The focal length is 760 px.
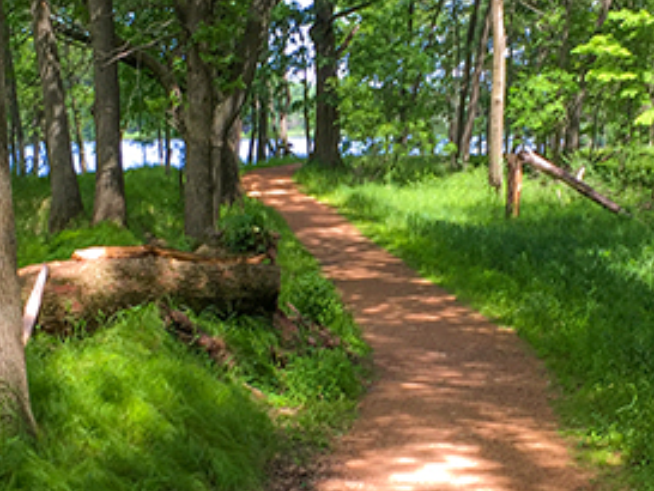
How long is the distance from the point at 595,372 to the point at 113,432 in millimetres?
4473

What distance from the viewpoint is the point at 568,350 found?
793 centimetres

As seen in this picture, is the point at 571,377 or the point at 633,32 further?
the point at 633,32

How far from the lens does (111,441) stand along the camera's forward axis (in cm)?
478

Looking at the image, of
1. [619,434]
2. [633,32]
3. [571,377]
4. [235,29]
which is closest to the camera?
[619,434]

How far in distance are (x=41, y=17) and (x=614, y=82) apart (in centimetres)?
1572

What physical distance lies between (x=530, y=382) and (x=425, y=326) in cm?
226

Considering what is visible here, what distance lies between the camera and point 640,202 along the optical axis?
1554 centimetres

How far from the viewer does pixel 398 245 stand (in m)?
14.1

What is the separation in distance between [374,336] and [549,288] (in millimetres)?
2313

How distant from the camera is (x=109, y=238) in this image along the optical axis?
33.6 ft

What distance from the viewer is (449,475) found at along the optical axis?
5.66 m

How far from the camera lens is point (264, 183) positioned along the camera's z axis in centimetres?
2471

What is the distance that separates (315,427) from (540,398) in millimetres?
2178

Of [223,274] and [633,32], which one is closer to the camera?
[223,274]

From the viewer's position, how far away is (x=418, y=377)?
26.0 feet

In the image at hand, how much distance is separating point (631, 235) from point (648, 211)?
315 cm

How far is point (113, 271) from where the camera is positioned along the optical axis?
22.4 ft

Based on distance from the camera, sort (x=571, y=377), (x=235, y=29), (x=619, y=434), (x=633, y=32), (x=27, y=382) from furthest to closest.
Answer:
(x=633, y=32), (x=235, y=29), (x=571, y=377), (x=619, y=434), (x=27, y=382)

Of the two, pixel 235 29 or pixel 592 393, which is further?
pixel 235 29

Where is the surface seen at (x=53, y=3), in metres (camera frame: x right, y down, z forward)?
(-4.55, -4.10, 13.10)

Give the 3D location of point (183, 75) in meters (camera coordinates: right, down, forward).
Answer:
(-1.96, -2.38, 10.70)

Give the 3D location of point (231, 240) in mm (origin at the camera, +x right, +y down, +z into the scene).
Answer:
(-1084, -70, 9011)
